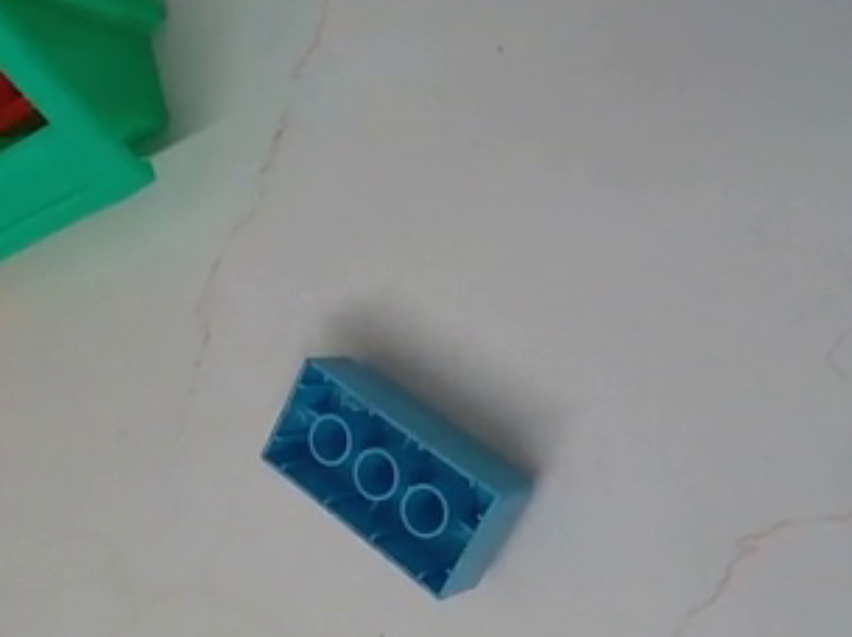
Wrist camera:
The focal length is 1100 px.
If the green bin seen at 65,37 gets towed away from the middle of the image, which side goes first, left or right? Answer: left
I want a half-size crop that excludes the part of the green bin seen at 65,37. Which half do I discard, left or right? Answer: left
